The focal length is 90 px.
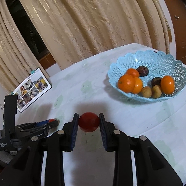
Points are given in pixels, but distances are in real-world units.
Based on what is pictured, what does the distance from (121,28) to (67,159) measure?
0.916 metres

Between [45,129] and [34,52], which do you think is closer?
[45,129]

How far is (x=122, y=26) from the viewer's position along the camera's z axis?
23.27 inches

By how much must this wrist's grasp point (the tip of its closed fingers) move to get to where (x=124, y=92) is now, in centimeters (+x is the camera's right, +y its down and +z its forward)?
(6.5, -3.9, 2.9)

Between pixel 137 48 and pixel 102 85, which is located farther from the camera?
pixel 137 48

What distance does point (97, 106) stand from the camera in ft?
0.746

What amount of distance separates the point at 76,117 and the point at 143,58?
27.9 centimetres

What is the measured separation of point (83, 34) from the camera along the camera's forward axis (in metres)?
0.619

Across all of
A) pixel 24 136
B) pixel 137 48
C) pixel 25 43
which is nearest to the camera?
pixel 24 136

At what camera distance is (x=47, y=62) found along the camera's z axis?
28.86 inches

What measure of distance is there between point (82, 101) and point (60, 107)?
87 millimetres

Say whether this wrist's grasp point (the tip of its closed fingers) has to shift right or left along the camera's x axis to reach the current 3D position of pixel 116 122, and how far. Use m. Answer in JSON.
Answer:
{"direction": "right", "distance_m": 0.057}

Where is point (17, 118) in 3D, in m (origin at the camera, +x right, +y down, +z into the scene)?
(-0.474, 0.163, 0.387)

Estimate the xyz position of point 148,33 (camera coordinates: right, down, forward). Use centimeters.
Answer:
(51.7, -54.8, 55.0)

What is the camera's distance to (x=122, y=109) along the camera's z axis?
19.1 centimetres

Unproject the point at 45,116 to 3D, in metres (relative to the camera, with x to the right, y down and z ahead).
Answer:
(-0.179, 0.089, 0.289)

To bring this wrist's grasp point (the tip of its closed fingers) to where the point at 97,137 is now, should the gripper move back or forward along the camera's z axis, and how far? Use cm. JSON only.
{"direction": "forward", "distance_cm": 3.7}

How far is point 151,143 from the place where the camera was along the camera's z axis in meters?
0.056

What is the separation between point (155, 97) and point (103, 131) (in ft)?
0.474

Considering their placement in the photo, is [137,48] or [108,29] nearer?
[137,48]

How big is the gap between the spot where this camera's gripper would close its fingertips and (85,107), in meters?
0.116

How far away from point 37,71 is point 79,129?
1.354 feet

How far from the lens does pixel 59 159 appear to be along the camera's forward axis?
45mm

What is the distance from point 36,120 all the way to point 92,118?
0.978 feet

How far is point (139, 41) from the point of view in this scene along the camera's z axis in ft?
2.068

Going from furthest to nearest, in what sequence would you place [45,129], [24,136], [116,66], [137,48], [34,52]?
[34,52] → [137,48] → [116,66] → [45,129] → [24,136]

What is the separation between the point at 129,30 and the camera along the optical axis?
58.8 cm
